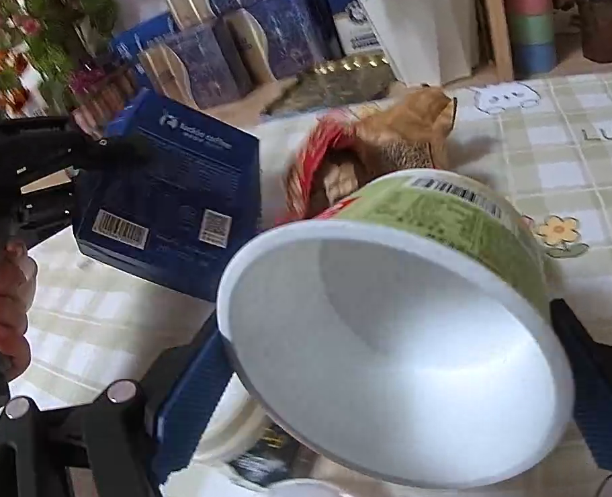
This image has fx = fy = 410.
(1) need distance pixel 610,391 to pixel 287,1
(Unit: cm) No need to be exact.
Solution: approximately 75 cm
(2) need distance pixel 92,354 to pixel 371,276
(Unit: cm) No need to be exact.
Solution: approximately 30 cm
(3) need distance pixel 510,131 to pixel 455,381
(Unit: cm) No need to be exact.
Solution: approximately 29 cm
